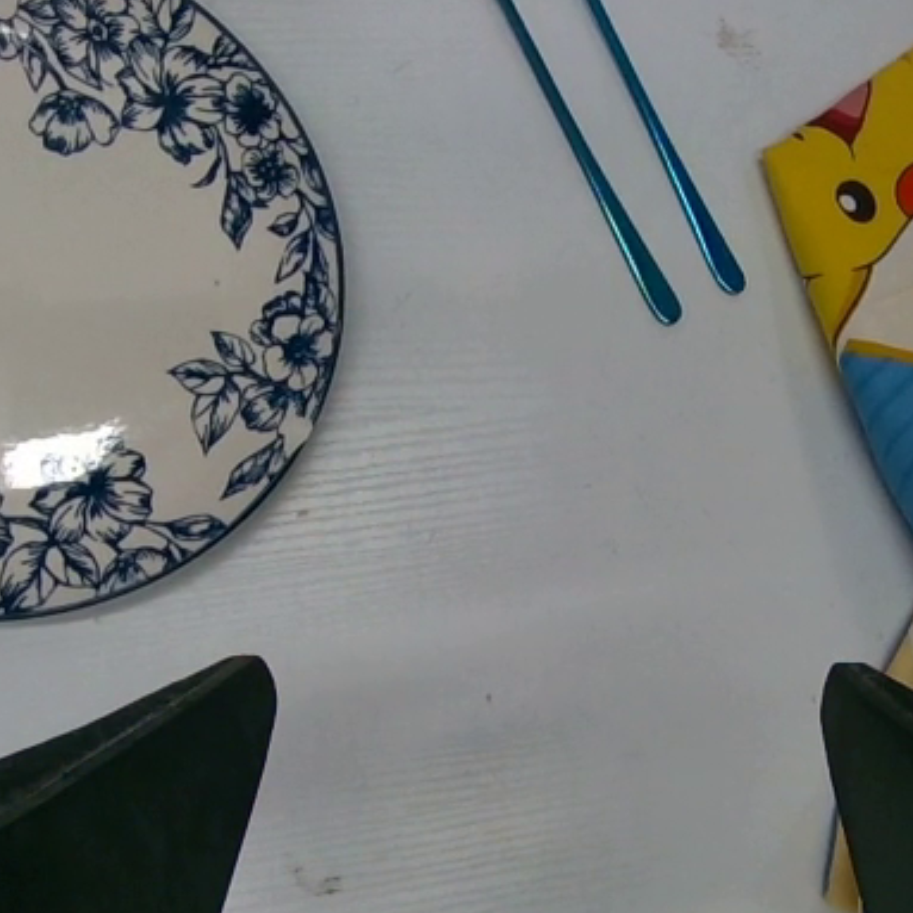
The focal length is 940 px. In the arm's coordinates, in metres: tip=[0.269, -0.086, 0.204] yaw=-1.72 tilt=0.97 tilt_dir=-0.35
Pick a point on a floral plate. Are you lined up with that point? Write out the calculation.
Floral plate: at (84, 253)
Going straight down, the gripper lands at: (417, 650)
Gap right in the picture ≈ -0.113 m
Gap up in the picture ≈ 0.131 m
Picture right, in the arm's axes = (cos(yaw), sin(yaw)) = (cos(-1.72), sin(-1.72)) = (-0.149, -0.989)
Picture up, in the arm's axes = (-sin(yaw), cos(yaw)) = (0.989, -0.149)
Move = gap right · picture right + gap up · picture up = -0.113 · (-0.149, -0.989) + 0.131 · (0.989, -0.149) = (0.146, 0.092) m
Goal = tip + move = (0.269, -0.086) + (0.146, 0.092) = (0.415, 0.006) m
Length of the move = √(0.146² + 0.092²) = 0.173 m
Lined up (within 0.02 m)? 0.173 ≥ 0.02, so no
